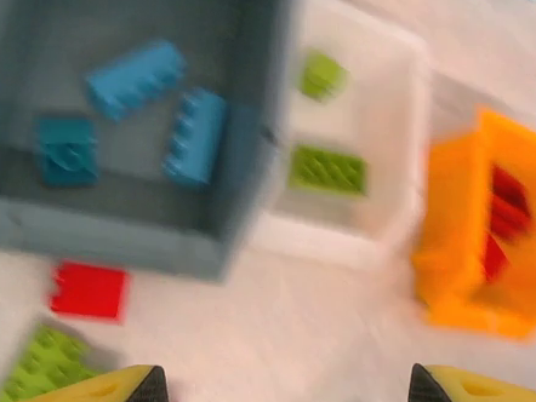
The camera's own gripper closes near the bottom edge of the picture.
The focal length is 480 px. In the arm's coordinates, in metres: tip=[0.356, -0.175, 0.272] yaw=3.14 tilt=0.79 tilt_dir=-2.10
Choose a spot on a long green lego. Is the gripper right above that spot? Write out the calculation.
Long green lego: at (47, 366)
Spot straight below the gripper: (113, 336)
Gap right in the image ~ -0.038 m
Gap up in the image ~ -0.016 m
Image right, in the arm's axes = (cos(yaw), sin(yaw)) = (cos(3.14), sin(3.14)) = (-1.000, 0.002)
Image up, in the arm's axes = (-sin(yaw), cos(yaw)) = (-0.002, -1.000)
Move = gap right * image right + gap up * image up = -0.038 * (-1.000, 0.002) + (-0.016) * (-0.002, -1.000) = (0.038, 0.016) m
Goal = tip + move = (0.356, -0.175) + (0.038, 0.016) = (0.394, -0.159) m
Distance to move = sqrt(0.038**2 + 0.016**2) = 0.041 m
Lined up (within 0.02 m)? 0.041 >= 0.02, so no
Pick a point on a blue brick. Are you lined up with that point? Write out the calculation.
Blue brick: at (140, 76)
Spot straight below the gripper: (113, 336)
Gap right in the image ~ 0.001 m
Gap up in the image ~ 0.169 m
Image right, in the arm's axes = (cos(yaw), sin(yaw)) = (cos(3.14), sin(3.14)) = (-1.000, 0.002)
Image up, in the arm's axes = (-sin(yaw), cos(yaw)) = (-0.002, -1.000)
Move = gap right * image right + gap up * image up = 0.001 * (-1.000, 0.002) + 0.169 * (-0.002, -1.000) = (-0.001, -0.169) m
Goal = tip + move = (0.356, -0.175) + (-0.001, -0.169) = (0.355, -0.344) m
Distance to move = sqrt((-0.001)**2 + (-0.169)**2) = 0.169 m
Lined up (within 0.02 m)? 0.169 >= 0.02, so no
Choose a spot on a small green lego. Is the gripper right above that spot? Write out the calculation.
Small green lego: at (323, 170)
Spot straight below the gripper: (113, 336)
Gap right in the image ~ 0.146 m
Gap up in the image ~ 0.125 m
Image right, in the arm's axes = (cos(yaw), sin(yaw)) = (cos(3.14), sin(3.14)) = (-1.000, 0.002)
Image up, in the arm's axes = (-sin(yaw), cos(yaw)) = (-0.002, -1.000)
Move = gap right * image right + gap up * image up = 0.146 * (-1.000, 0.002) + 0.125 * (-0.002, -1.000) = (-0.146, -0.125) m
Goal = tip + move = (0.356, -0.175) + (-0.146, -0.125) = (0.210, -0.300) m
Distance to move = sqrt((-0.146)**2 + (-0.125)**2) = 0.192 m
Lined up (within 0.02 m)? 0.192 >= 0.02, so no
